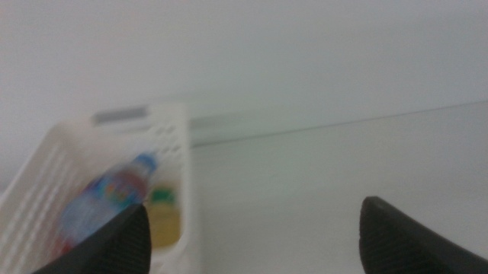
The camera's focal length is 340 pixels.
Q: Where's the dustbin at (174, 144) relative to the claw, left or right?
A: Left
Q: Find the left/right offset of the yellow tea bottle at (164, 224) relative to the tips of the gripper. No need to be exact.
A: Left by 10 centimetres
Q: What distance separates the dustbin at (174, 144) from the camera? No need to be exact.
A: 49 centimetres
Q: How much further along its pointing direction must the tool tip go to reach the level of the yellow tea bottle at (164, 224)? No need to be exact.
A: 27 centimetres
